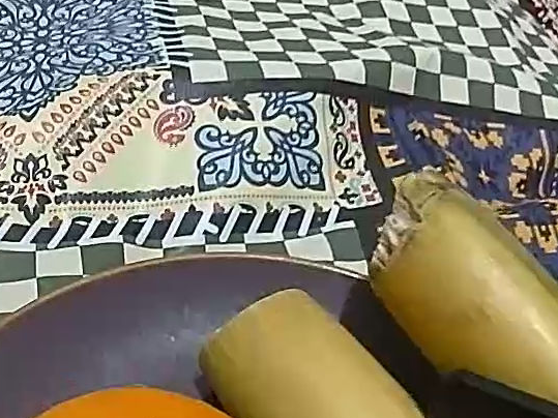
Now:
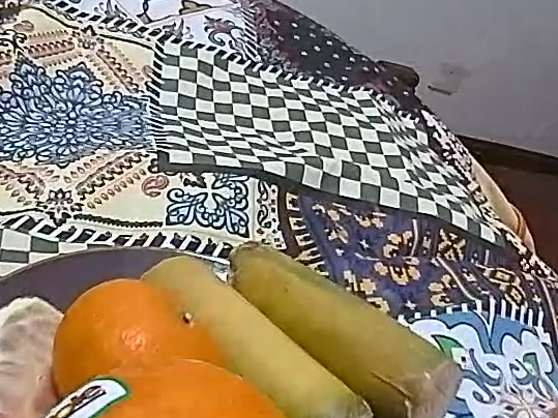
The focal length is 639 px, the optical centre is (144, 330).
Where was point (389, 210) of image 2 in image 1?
[507, 118]
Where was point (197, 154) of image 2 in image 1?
[231, 63]
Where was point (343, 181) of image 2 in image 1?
[444, 80]
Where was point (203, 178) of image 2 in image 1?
[247, 103]
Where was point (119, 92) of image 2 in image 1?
out of view
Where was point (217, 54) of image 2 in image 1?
out of view
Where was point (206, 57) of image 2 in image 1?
out of view
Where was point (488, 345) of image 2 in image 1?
out of view
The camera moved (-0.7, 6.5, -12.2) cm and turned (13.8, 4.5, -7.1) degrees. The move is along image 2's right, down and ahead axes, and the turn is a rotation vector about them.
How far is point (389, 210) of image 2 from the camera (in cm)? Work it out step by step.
In image 1: (507, 118)
Lens distortion: too large to triangulate
Depth ≈ 40.0 cm
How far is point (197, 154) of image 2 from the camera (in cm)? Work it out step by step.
In image 1: (231, 63)
Lens distortion: too large to triangulate
Depth ≈ 38.3 cm
